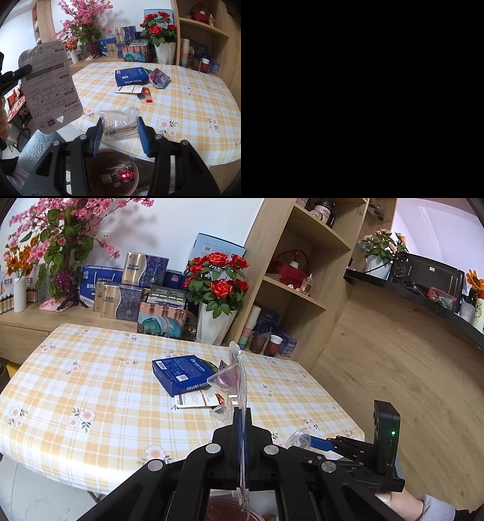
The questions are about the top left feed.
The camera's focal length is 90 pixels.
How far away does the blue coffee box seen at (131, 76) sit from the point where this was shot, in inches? 16.4in
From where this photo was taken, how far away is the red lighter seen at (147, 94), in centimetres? 35.2cm
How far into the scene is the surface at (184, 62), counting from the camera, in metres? 0.522m
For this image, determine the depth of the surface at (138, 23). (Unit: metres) 0.742m
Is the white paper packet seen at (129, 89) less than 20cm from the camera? No
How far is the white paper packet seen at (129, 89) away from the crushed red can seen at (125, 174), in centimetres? 49.0cm
